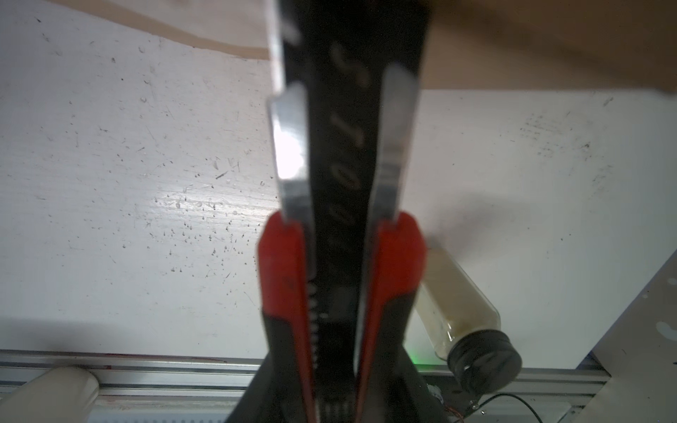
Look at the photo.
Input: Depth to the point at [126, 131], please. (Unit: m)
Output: 0.171m.
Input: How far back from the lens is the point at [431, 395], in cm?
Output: 5.5cm.
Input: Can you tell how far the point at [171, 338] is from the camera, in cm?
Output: 25.3cm.
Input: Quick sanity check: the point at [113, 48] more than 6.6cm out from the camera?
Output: Yes.
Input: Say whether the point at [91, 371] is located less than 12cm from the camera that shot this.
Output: No.
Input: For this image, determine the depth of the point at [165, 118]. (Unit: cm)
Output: 17.1cm.
